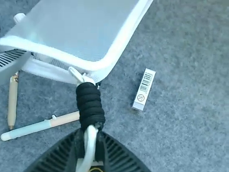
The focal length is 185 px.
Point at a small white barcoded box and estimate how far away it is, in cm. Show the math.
Pixel: (143, 90)
Edge pixels: (137, 109), (151, 69)
Size in the image = √((151 − 137)² + (109 − 69)²) = 42 px
Actual size ≈ 6.1 cm
Distance = focal length × actual size ÷ size in the image = 185 × 6.1 ÷ 42 = 26.9 cm
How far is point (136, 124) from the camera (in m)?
0.273
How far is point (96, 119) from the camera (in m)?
0.125
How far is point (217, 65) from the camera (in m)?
0.287
